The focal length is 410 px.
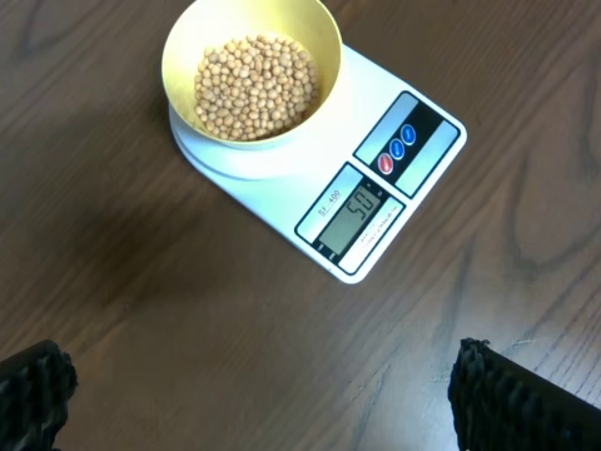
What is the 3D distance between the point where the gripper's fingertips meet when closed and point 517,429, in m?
0.05

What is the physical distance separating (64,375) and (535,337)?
12.15 inches

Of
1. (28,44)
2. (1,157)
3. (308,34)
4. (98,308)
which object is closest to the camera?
(308,34)

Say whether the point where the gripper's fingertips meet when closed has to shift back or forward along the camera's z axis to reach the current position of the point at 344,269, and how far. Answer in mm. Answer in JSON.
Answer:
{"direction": "forward", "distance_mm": 203}

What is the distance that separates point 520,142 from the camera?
0.33m

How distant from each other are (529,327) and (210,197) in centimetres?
25.5

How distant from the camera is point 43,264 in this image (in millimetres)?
320

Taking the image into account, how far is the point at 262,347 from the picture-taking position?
30.3cm

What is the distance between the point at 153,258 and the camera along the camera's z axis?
12.55 inches

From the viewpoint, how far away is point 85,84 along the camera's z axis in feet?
1.16

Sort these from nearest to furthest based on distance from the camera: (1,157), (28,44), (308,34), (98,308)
(308,34) < (98,308) < (1,157) < (28,44)

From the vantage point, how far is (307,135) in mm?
288

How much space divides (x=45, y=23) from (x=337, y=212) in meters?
0.34

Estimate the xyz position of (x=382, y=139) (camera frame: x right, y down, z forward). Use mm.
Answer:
(61, -65, 314)

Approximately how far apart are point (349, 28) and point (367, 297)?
23.1 cm

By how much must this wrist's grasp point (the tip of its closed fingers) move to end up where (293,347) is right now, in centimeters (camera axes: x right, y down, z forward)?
(0.4, 5.7, 20.8)

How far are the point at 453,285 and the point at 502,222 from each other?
61mm

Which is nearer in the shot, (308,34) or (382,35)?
(308,34)

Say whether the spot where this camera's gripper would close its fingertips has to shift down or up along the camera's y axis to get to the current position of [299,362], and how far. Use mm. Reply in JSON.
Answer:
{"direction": "down", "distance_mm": 67}

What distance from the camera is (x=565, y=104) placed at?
33.8 cm

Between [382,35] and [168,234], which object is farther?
[382,35]

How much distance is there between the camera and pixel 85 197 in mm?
332

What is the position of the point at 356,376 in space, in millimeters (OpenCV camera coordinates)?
(39, 109, 297)

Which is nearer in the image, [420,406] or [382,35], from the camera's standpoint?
[420,406]

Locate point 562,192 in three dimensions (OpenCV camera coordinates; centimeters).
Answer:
(19.7, -2.5, 32.3)

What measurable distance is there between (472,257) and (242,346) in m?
0.18

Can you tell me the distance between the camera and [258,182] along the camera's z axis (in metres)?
0.31
